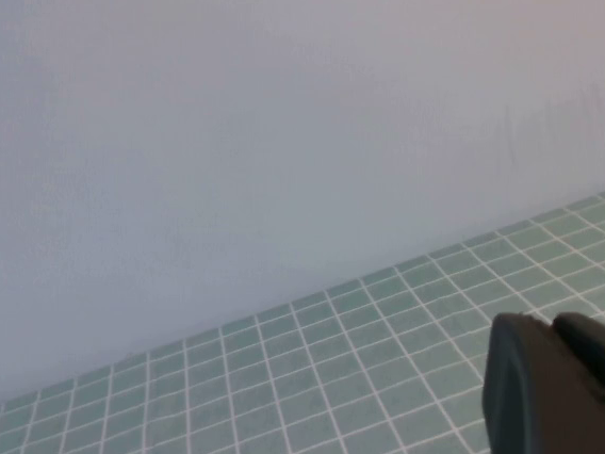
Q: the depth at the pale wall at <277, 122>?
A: Approximately 72.1 cm
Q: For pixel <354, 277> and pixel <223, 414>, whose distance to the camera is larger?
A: Pixel <354, 277>
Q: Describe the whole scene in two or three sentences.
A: A plain, pale bluish-grey wall fills the upper part of the view, meeting a grey-green tiled surface with light lines along a slanted edge. The dark tips of what looks like the camera's own gripper poke in at the bottom right. No other objects are resting on the tiles.
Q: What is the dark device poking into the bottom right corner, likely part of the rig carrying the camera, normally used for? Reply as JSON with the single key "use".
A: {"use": "gripping and holding objects"}
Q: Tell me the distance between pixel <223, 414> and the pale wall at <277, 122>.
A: Approximately 32.0 cm
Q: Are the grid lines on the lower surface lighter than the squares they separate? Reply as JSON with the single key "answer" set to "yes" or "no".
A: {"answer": "yes"}
